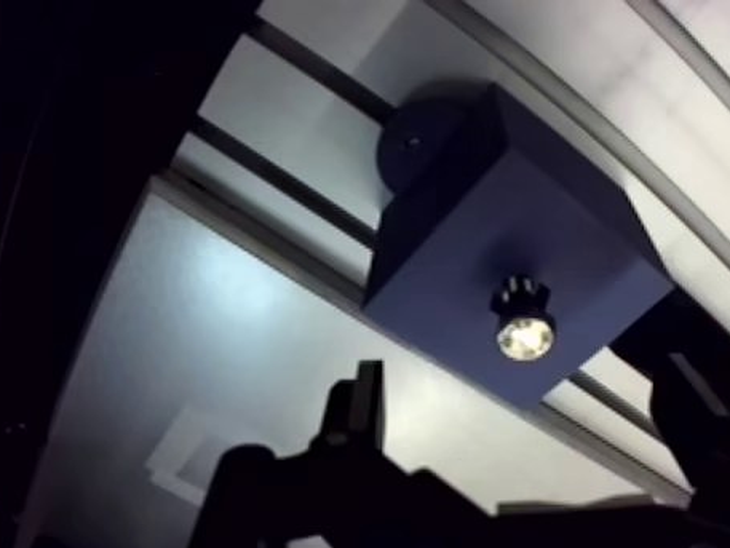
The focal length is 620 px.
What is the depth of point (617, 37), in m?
0.207
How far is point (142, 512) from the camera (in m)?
0.390
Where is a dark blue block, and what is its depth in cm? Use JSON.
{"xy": [511, 210], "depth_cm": 17.7}
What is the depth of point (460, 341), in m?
0.207
